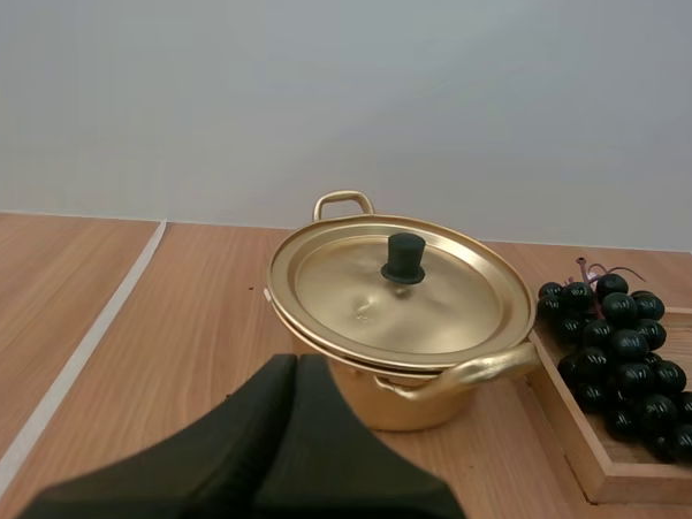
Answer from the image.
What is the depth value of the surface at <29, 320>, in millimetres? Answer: 340 mm
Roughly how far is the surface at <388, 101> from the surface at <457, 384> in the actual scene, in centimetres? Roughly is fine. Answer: 31 cm
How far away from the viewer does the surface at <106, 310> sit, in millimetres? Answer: 359 mm
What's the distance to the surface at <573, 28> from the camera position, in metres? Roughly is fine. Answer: 0.40 m
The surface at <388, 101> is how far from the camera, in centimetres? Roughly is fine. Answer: 43 cm
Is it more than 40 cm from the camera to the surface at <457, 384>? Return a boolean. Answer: false
